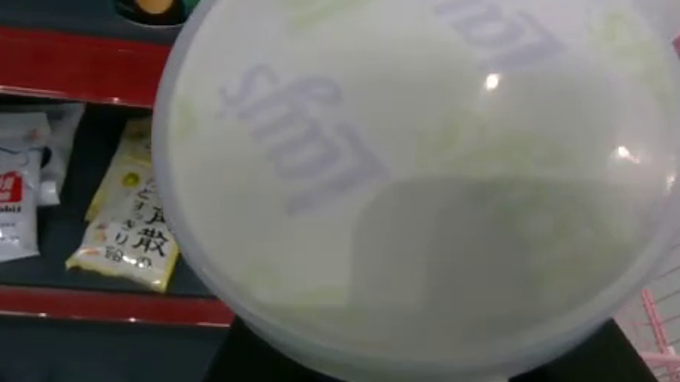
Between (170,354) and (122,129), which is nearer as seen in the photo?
(122,129)

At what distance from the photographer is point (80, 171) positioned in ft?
2.399

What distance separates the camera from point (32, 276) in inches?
25.28

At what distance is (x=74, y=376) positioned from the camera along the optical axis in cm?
95.9

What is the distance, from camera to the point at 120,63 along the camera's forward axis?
0.309 m

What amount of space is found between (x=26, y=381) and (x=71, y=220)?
47.6cm

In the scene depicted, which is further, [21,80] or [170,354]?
[170,354]

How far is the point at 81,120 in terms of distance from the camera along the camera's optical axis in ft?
2.561

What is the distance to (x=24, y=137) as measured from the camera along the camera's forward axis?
699 mm

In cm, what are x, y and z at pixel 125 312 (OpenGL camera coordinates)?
(-28.0, -15.9, -65.3)

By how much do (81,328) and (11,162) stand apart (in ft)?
1.491

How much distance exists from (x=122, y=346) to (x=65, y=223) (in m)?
0.409

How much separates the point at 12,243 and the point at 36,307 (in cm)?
8.9

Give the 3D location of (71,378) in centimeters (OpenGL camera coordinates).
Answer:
(-51.2, -35.9, -95.7)

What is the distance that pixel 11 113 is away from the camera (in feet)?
2.330

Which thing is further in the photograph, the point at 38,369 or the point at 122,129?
the point at 38,369

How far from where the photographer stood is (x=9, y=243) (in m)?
0.646
